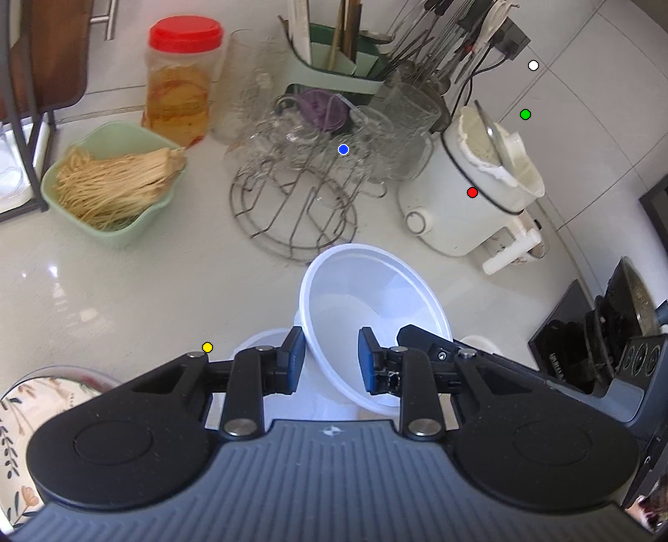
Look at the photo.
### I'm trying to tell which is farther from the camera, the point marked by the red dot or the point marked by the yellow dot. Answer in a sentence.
The point marked by the red dot is more distant.

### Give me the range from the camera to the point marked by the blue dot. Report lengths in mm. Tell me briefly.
Estimated at 361 millimeters.

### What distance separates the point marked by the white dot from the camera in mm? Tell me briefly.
Around 638 millimeters.

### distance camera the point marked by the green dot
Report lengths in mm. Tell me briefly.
788 millimeters.

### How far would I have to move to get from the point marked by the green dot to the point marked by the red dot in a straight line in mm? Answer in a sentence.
They're about 724 millimeters apart.

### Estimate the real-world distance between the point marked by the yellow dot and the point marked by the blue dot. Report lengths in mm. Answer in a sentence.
That's roughly 267 millimeters.

